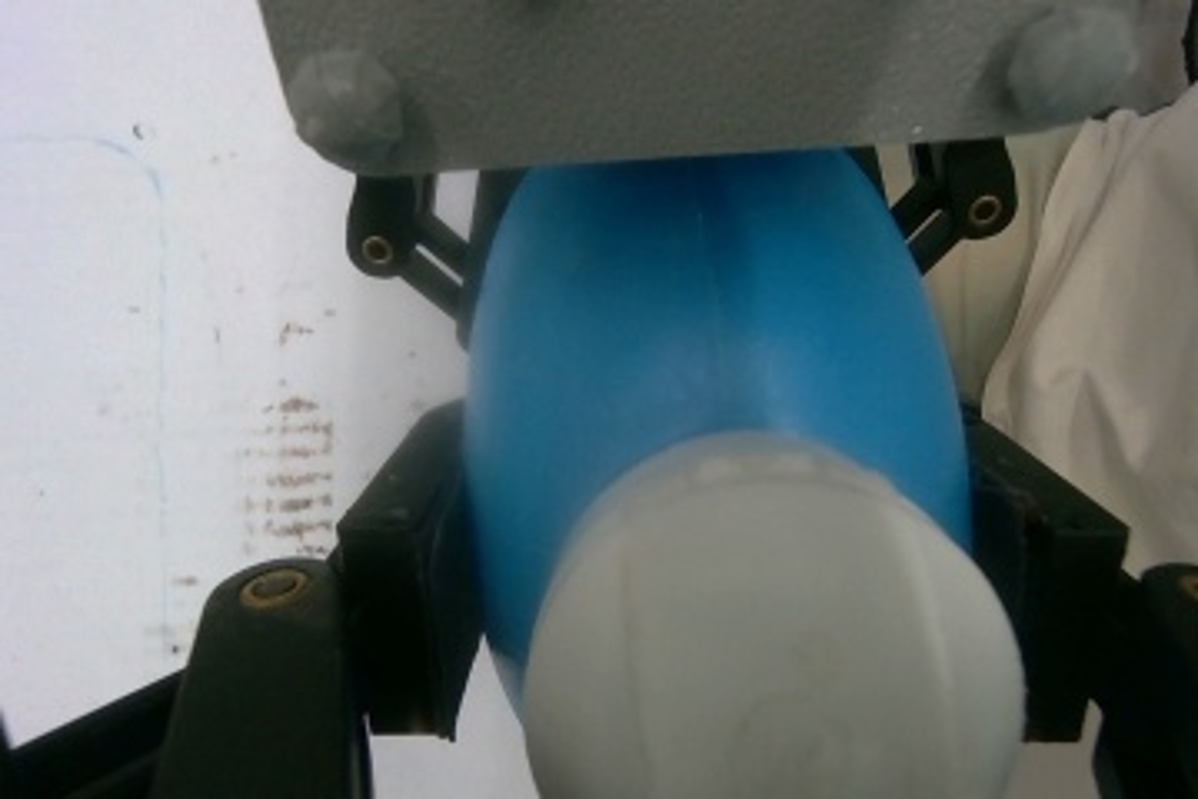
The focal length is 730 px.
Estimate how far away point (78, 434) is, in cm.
32.4
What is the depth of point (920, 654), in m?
0.052
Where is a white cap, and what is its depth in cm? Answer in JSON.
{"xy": [773, 657], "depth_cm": 5.1}
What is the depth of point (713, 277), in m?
0.073
